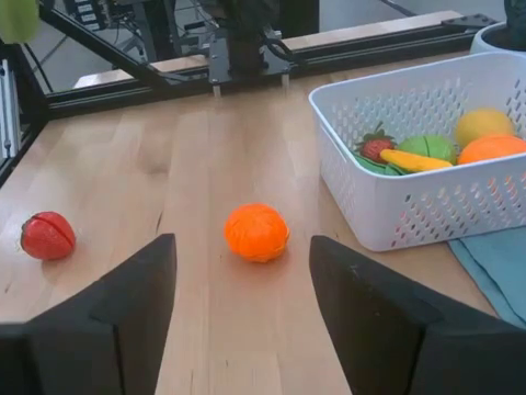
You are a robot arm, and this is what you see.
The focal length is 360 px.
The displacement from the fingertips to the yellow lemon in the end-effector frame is 23.8 centimetres to the right, 0.4 centimetres up and 23.2 centimetres forward.
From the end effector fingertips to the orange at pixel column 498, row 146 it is 28.5 centimetres.
